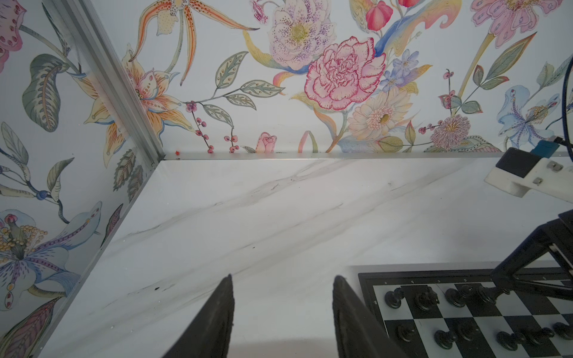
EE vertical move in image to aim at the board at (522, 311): Down
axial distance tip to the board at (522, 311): 8.2cm
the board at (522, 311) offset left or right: Right 28.9cm
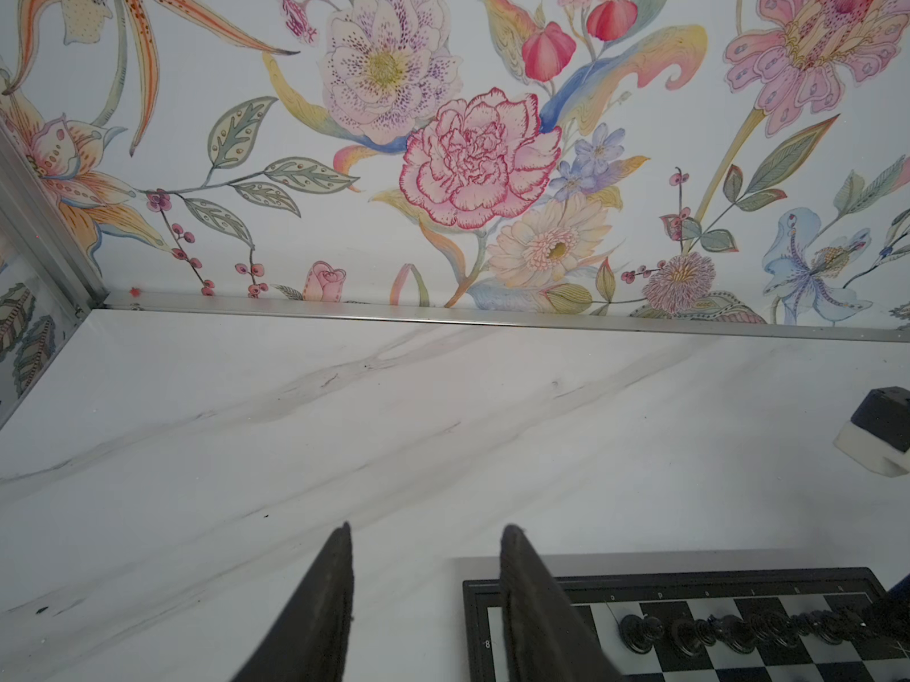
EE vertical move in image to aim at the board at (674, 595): Down
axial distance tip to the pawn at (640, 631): 7.7cm
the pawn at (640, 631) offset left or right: Right 13.9cm
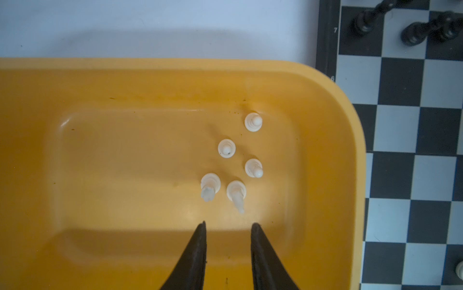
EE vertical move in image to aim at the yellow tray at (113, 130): Up
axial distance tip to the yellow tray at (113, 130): 7.6cm
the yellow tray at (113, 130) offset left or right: Left 10.3cm
